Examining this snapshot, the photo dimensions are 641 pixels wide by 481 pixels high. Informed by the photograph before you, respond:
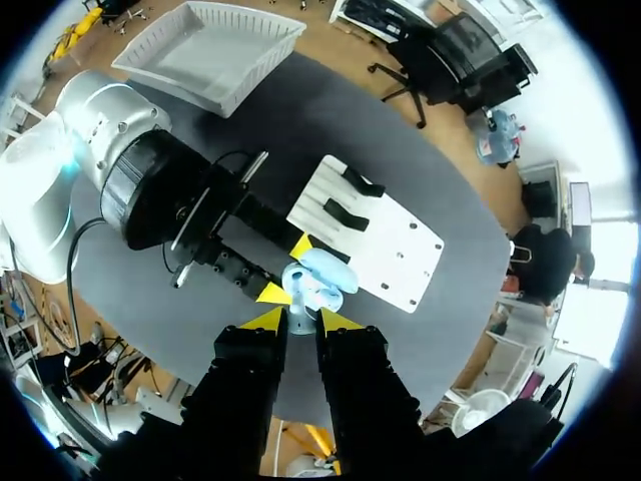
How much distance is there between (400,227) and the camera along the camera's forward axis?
0.35 m

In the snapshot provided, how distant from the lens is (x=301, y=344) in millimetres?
322

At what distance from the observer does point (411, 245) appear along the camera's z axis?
356 millimetres

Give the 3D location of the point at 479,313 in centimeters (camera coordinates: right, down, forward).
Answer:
(48.1, 22.5, 42.2)

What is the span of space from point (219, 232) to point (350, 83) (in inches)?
14.81

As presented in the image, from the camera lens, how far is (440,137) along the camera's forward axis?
1285 mm

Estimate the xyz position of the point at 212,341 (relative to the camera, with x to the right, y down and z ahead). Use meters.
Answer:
(-0.159, 0.179, 0.294)

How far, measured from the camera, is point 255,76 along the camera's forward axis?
27.3 centimetres

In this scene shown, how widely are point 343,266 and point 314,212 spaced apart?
0.18m

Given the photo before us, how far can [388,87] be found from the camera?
1.21 metres

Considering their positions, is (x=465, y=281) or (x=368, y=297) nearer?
(x=368, y=297)

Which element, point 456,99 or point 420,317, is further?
point 456,99

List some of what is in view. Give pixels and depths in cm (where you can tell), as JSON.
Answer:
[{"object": "white slatted plastic box", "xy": [211, 45]}, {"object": "white drilled mounting plate", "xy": [391, 242], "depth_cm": 34.7}, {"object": "small pale earbud", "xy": [295, 307]}]

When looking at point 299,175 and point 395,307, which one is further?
point 395,307

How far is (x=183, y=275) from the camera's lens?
0.493 ft

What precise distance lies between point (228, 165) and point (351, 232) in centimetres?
22.0

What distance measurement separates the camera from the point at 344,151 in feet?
1.11

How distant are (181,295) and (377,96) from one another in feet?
5.04
